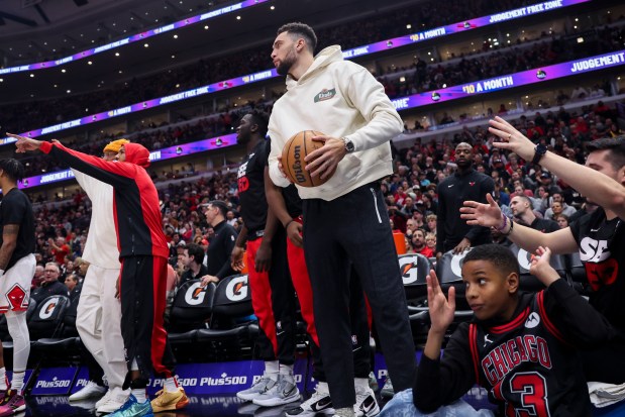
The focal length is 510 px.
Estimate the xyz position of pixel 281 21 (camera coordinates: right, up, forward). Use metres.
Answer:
(-1.68, 10.05, 27.62)

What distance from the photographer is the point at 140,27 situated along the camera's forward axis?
29594 mm

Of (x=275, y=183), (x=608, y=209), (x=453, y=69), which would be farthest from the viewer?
(x=453, y=69)

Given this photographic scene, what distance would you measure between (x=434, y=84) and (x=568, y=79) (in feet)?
18.7

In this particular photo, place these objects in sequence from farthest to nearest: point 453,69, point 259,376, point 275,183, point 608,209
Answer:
point 453,69 → point 259,376 → point 275,183 → point 608,209

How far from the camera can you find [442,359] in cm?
210

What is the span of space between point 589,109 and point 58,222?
2356 centimetres

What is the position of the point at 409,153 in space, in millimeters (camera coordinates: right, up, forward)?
(3547, 1995, 18781)

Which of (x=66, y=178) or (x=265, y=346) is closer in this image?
(x=265, y=346)

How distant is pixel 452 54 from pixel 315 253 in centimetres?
2502

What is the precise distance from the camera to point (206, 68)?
29688mm

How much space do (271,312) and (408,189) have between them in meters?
10.5

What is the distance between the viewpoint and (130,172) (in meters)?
3.86

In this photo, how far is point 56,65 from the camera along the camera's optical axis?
94.9 feet

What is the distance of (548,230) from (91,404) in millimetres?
4452

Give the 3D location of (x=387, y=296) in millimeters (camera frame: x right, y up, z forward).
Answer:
(347, -408, 2387)

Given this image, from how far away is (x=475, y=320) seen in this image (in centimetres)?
218

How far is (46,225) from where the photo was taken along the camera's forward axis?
77.7ft

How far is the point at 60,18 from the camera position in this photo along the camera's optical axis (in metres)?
28.7

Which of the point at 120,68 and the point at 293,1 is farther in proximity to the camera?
the point at 120,68

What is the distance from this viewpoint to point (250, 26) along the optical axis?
28.4 meters

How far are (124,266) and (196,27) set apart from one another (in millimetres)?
26112

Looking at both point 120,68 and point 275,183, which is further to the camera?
point 120,68
